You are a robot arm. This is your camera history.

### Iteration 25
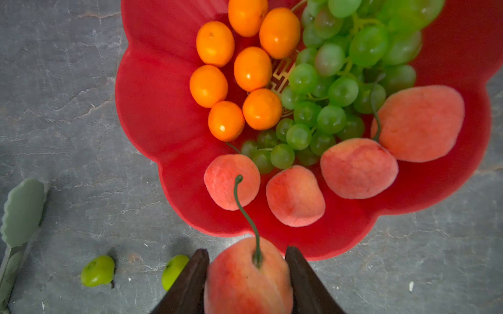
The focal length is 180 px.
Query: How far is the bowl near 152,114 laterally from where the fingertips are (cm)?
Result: 7.7 centimeters left

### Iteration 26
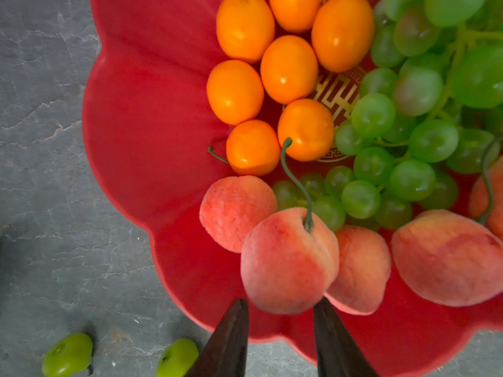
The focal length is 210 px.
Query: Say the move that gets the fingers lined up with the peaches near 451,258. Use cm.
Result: 6.7 centimeters right; 2.8 centimeters up
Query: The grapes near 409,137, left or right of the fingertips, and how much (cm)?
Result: 6.3 centimeters right
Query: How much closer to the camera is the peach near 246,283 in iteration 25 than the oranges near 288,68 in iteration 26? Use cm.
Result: 3.9 centimeters
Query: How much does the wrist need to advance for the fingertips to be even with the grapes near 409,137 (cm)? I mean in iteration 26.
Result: 3.7 centimeters
